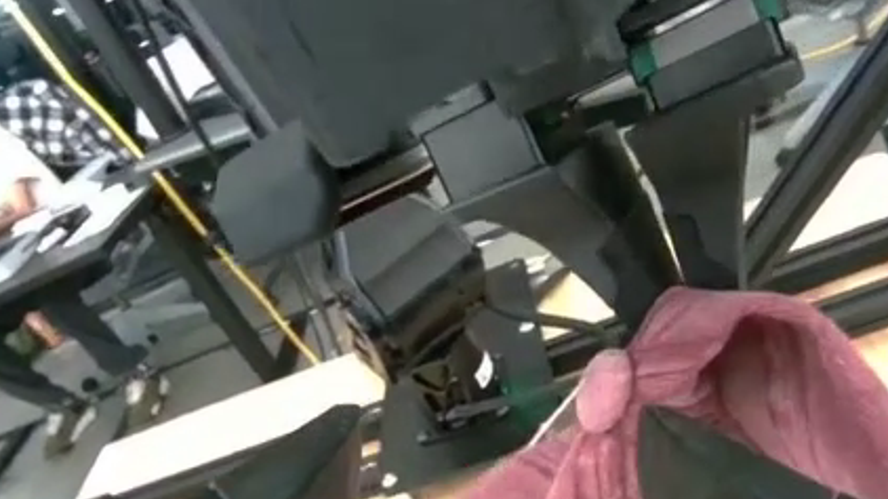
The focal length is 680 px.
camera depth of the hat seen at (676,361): 6 in.
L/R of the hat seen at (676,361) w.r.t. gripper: Right.
